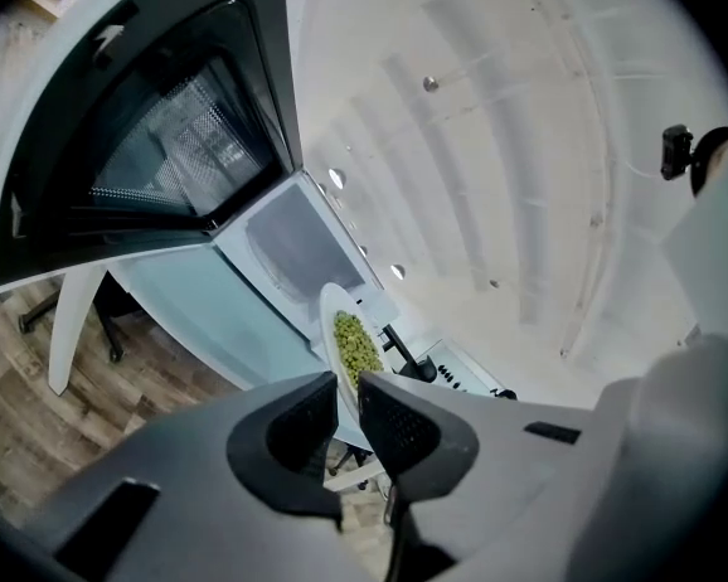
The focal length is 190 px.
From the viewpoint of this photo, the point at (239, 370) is 23 centimeters away.
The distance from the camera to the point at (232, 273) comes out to 36 centimeters.
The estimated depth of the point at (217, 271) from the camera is 31 centimeters.
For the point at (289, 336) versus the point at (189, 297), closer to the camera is the point at (189, 297).
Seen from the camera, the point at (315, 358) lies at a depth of 49 centimeters.
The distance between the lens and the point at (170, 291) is 18 centimeters.
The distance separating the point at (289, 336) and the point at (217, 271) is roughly 22 centimeters.
